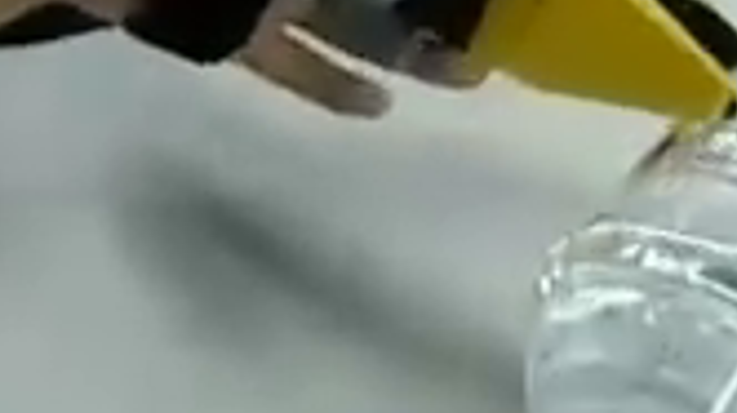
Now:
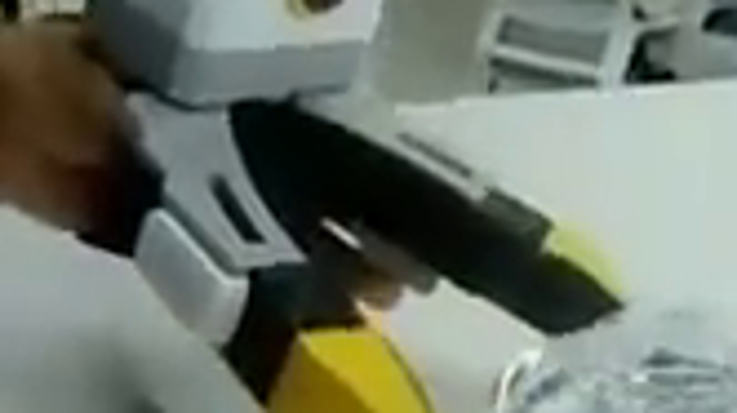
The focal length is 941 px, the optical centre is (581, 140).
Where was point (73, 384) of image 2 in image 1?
[109, 198]
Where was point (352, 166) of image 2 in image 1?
moved
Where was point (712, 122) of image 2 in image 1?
out of view
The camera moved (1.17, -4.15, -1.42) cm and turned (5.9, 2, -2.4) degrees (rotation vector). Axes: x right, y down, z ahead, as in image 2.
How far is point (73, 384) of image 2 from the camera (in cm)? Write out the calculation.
In image 1: (109, 198)
Lens distortion: too large to triangulate
Depth by eye ≈ 26.7 cm
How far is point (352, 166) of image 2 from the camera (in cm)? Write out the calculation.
In image 1: it moved, so can't triangulate
Depth by eye ≈ 23.9 cm
